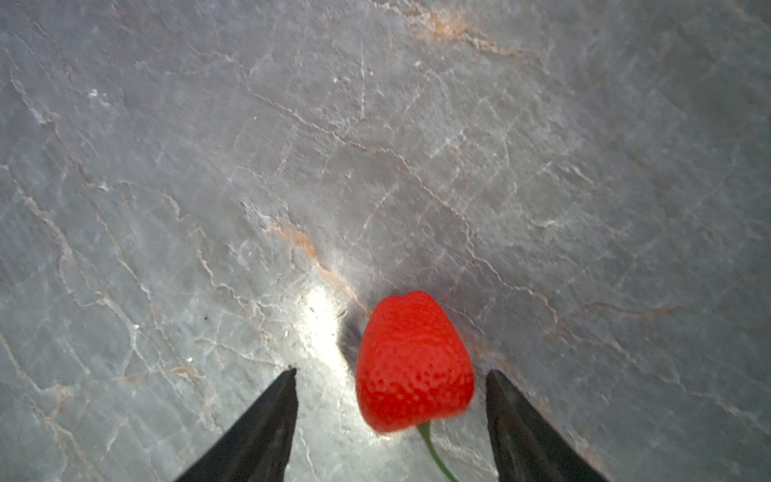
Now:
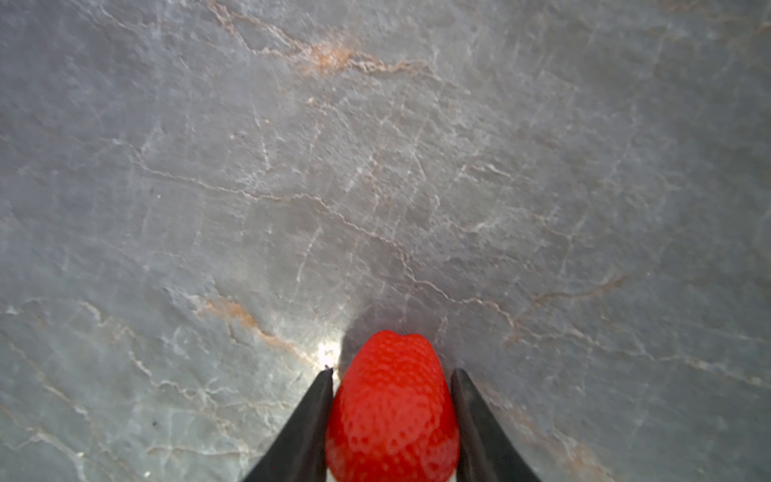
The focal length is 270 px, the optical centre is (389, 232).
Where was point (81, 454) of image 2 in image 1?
[137, 327]
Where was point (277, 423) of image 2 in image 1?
[315, 349]
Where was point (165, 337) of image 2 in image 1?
[232, 245]
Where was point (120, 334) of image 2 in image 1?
[193, 232]
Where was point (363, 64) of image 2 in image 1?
[476, 41]
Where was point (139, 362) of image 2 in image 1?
[204, 261]
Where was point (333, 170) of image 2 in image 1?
[422, 134]
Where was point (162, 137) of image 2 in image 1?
[271, 65]
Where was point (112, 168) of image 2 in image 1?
[219, 82]
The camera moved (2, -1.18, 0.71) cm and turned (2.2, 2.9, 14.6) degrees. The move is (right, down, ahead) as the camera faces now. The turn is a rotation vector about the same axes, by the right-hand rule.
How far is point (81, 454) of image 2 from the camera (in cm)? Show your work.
In image 1: (137, 327)
Lens distortion: small, but non-square pixels can throw off triangulation
Depth ≈ 12.0 cm
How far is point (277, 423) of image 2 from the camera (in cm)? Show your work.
In image 1: (315, 349)
Lens distortion: small, but non-square pixels can throw off triangulation
Depth ≈ 10.8 cm
